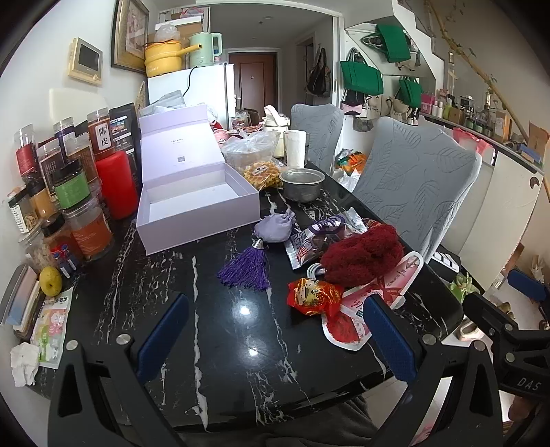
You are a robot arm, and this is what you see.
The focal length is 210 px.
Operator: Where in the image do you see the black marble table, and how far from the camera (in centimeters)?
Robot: (206, 326), 21.8 cm
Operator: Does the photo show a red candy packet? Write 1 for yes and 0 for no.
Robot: 1
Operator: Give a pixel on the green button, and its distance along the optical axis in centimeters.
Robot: Green button not visible
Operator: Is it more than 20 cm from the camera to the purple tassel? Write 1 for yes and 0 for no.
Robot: 1
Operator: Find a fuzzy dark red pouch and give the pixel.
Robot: (361, 254)
